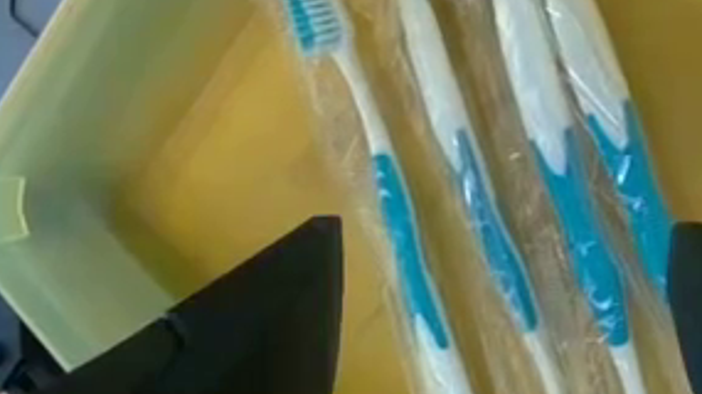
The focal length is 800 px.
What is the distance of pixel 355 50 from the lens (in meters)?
0.24

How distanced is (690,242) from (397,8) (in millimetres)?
154

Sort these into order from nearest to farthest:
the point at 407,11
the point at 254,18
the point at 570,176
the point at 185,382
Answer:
the point at 185,382 → the point at 570,176 → the point at 407,11 → the point at 254,18

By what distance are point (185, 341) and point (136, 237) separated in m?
0.21

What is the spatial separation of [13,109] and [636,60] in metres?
0.18

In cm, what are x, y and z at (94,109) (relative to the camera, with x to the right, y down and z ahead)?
(-7.8, -2.7, 25.2)

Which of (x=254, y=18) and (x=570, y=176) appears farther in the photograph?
(x=254, y=18)

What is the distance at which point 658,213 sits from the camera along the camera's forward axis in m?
0.20

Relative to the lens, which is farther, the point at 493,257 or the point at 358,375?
the point at 358,375

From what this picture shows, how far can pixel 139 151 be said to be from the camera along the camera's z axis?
0.27 meters

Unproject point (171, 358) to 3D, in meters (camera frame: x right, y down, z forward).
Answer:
(-0.015, 0.014, 0.071)

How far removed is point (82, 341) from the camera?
23.1 cm

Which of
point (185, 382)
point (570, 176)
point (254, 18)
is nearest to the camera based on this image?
point (185, 382)

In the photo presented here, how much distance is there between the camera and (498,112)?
0.731ft

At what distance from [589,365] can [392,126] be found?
0.09 metres

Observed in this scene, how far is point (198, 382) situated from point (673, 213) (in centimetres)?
17.3

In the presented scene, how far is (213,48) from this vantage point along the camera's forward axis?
0.851ft

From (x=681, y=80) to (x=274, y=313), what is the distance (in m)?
0.17

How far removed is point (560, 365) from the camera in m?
0.21

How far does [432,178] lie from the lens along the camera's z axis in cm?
23.2

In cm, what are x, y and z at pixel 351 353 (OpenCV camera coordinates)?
(0.1, 4.7, 24.6)

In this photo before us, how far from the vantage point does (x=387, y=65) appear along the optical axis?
23.5cm

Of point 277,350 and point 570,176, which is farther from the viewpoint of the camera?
point 570,176
